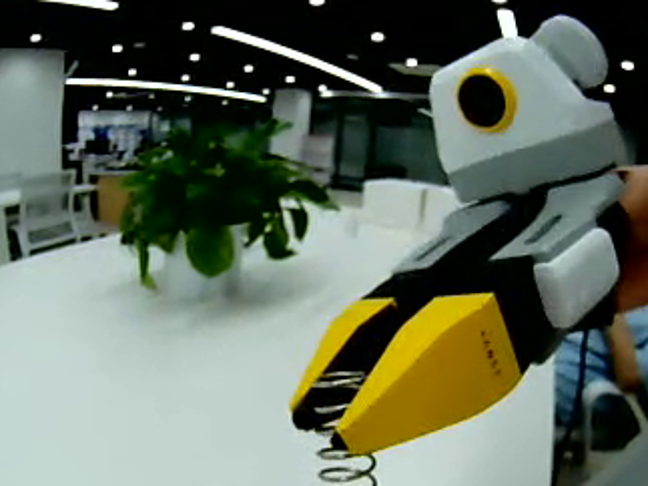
- farther one between the spot at pixel [73, 195] and the spot at pixel [370, 117]: The spot at pixel [370, 117]
- depth to the spot at pixel [590, 85]: 15 cm
- nearer the camera, the spot at pixel [59, 412] or the spot at pixel [173, 89]: The spot at pixel [59, 412]
- the spot at pixel [19, 374] distance from viewpoint: 42 cm
- the spot at pixel [99, 348] z distance from camera: 51 cm
- the spot at pixel [73, 195] to the spot at pixel [173, 89] dist: 382 cm
